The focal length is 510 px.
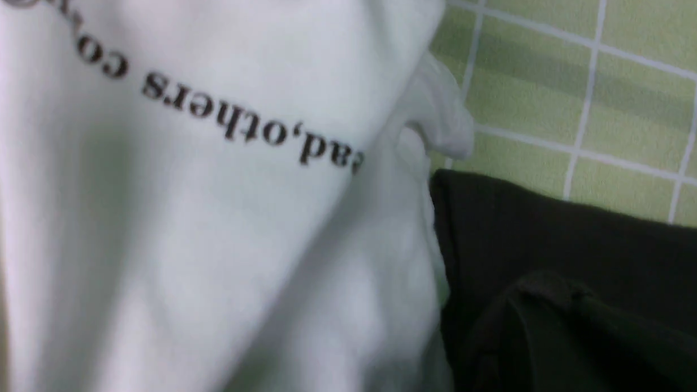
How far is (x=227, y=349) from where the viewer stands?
0.227 ft

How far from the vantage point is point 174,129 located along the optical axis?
68 mm

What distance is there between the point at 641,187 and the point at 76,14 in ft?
0.637

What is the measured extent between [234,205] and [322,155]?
0.015 meters

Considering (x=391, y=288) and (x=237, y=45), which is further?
(x=391, y=288)

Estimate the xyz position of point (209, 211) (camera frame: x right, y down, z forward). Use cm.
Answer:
(-1.9, 0.2, 6.9)

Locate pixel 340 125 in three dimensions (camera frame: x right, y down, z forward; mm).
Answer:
(-1, -11, 76)

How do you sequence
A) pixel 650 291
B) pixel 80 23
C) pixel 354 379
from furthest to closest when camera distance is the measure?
pixel 650 291
pixel 354 379
pixel 80 23

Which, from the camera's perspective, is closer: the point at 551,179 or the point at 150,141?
the point at 150,141

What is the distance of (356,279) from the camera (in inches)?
3.41

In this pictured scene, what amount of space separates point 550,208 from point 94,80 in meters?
0.144

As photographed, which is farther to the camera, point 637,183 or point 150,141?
point 637,183

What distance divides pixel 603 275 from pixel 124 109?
15.3cm

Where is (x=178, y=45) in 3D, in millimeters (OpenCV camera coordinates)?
(-22, -20, 68)

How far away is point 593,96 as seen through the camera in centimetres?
18.9

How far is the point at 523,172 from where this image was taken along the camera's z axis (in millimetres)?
183

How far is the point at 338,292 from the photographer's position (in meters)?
0.084

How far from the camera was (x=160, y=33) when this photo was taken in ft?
0.221

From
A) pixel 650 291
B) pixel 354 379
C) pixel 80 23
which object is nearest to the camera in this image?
pixel 80 23

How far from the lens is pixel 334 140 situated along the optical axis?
0.076 meters

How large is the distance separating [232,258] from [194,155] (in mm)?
15

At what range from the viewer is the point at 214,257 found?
2.69 inches

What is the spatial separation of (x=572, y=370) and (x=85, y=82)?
0.089m
